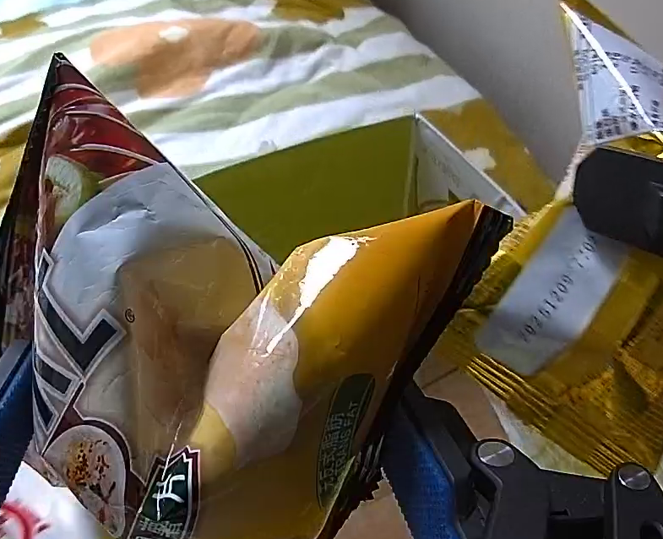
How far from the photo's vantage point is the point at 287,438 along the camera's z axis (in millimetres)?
80

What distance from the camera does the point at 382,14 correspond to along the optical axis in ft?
3.25

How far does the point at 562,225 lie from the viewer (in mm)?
122

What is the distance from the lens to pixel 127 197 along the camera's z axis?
0.293 feet

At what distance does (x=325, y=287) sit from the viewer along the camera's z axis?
8.7cm

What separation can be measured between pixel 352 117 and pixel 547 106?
0.39 meters

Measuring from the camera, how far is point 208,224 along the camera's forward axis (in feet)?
0.32

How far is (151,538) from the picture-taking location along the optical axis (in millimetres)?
77

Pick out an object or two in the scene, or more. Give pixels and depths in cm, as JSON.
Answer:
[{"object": "puffy chip bag", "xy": [204, 357], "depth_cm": 8.6}, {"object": "green cardboard box", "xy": [313, 198], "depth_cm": 33.6}]

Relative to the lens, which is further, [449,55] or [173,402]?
[449,55]

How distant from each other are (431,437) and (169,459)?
0.04 metres

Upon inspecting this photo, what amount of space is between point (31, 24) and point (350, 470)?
1.18m

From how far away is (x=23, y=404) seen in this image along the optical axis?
85 millimetres

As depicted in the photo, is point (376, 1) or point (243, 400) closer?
point (243, 400)

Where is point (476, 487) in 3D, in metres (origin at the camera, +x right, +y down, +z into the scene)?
(0.026, 0.036, 0.079)

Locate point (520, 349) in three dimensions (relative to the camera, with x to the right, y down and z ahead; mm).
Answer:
(51, 21, 131)

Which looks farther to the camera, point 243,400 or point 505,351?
point 505,351

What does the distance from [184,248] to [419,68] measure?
0.90 meters
